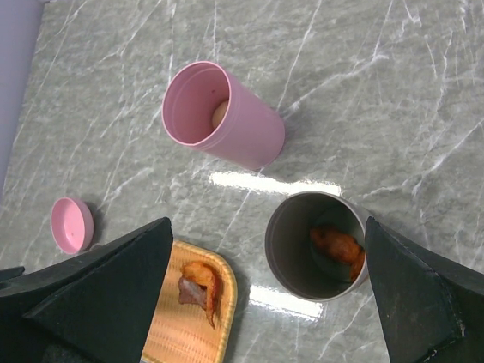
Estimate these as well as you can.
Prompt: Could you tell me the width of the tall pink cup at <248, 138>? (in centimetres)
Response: 9.3 cm

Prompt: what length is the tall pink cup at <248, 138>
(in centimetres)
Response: 18.0 cm

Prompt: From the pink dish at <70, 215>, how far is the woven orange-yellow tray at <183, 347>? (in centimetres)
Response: 36.6 cm

